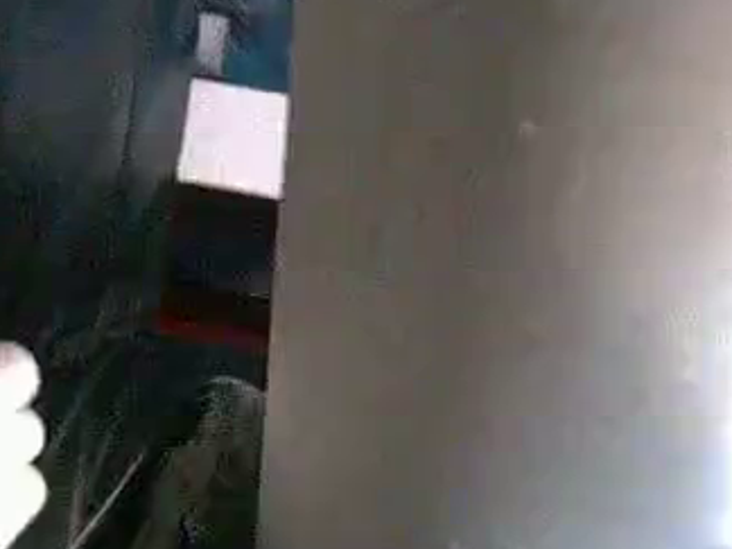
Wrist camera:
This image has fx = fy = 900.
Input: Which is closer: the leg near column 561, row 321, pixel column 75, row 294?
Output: The leg near column 561, row 321, I think.
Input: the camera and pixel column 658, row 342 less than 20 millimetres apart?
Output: No.
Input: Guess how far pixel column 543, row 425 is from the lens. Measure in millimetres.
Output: That's 52 millimetres.
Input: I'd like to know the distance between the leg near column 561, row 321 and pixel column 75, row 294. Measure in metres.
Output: Estimated: 0.390 metres.
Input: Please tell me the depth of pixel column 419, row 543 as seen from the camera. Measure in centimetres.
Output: Somewhere near 5.7 centimetres.
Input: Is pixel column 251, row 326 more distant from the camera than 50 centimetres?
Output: Yes.
